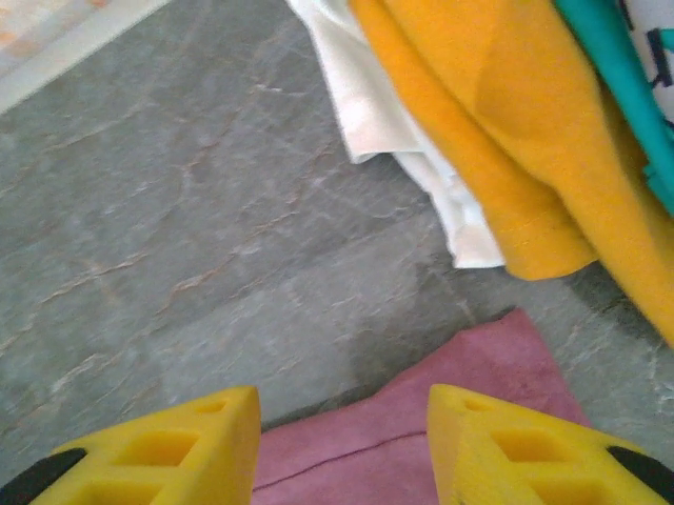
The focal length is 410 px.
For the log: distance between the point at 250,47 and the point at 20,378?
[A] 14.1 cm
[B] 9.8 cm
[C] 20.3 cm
[C]
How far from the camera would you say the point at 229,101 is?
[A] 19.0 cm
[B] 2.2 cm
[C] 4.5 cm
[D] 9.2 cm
[A]
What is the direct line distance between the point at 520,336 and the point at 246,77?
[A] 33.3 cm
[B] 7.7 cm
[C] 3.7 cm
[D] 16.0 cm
[D]
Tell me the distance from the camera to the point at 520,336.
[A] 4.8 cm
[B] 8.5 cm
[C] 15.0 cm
[C]
